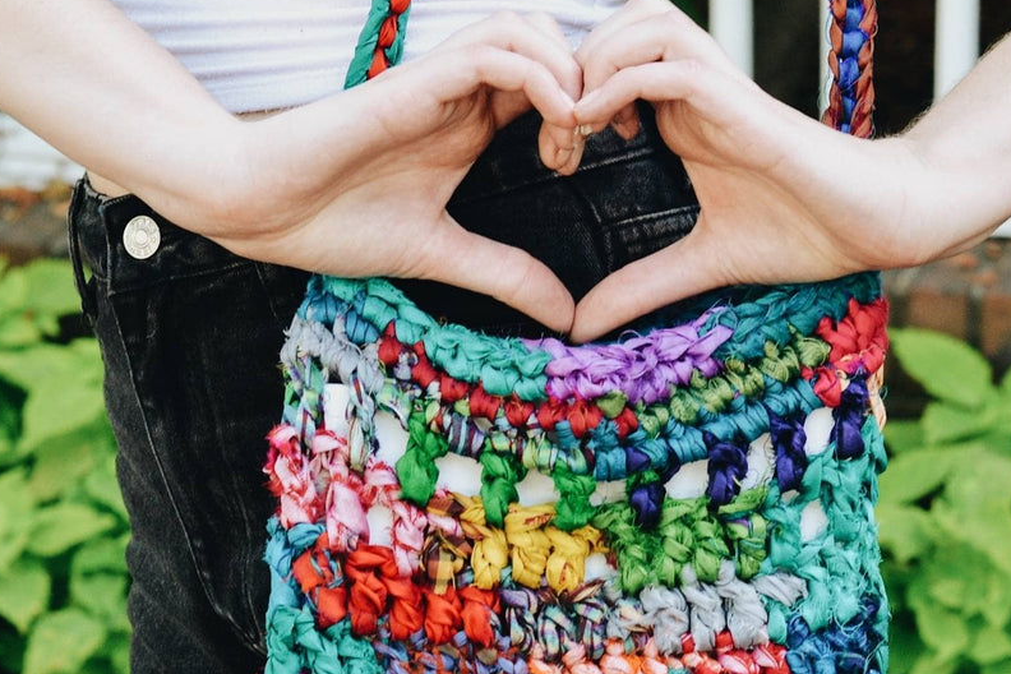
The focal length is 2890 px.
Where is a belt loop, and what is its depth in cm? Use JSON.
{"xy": [75, 238], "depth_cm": 122.1}
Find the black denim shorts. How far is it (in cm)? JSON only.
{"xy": [221, 497], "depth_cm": 119.1}
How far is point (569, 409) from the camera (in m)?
1.089
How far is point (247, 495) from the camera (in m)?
1.185
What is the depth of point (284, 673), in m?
1.114
